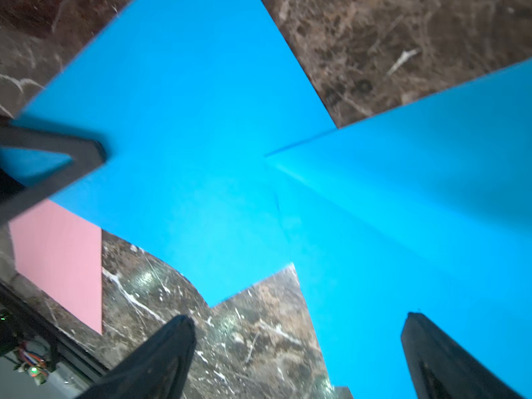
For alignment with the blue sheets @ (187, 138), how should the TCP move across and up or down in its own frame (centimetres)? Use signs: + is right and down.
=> (-8.3, -5.1)
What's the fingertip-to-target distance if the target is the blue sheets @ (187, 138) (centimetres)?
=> 14.2
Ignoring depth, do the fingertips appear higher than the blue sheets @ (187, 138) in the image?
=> no
